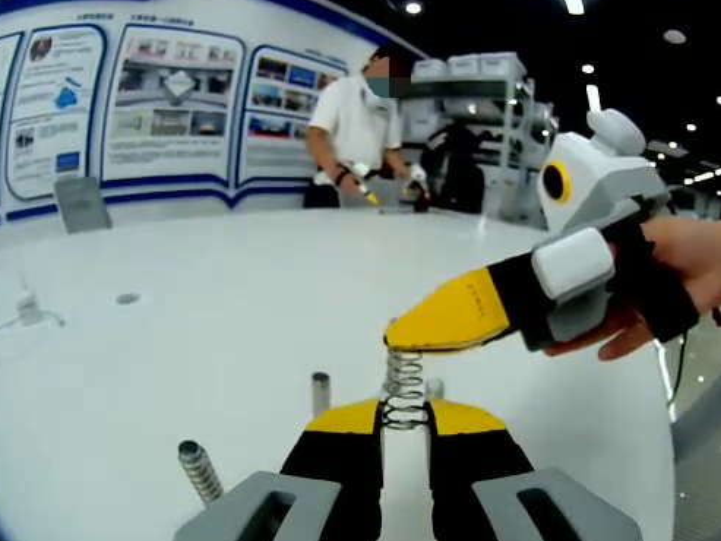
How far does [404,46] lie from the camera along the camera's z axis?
2778 mm

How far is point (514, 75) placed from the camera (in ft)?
5.775

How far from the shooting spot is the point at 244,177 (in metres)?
2.173

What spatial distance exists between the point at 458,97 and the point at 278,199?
1.892 meters

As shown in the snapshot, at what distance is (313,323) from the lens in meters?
0.364

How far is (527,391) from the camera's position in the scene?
0.813 ft

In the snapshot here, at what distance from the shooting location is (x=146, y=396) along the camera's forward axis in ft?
0.660

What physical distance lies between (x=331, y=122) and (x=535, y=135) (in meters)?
2.873

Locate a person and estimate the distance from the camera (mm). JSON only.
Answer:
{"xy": [354, 138], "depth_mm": 1479}

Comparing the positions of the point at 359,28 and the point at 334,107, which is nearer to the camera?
the point at 334,107

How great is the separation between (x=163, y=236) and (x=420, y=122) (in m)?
2.474

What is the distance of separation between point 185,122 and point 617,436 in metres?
2.359

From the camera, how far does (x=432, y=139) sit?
2241mm

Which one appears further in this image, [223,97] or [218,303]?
[223,97]

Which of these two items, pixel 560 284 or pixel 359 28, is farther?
pixel 359 28

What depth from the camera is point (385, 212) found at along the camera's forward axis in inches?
55.17

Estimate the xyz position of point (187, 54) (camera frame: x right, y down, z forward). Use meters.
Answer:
(-1.219, -1.401, 1.465)

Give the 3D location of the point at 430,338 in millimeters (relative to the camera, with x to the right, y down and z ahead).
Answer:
(25, 25, 109)

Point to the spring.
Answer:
(402, 392)
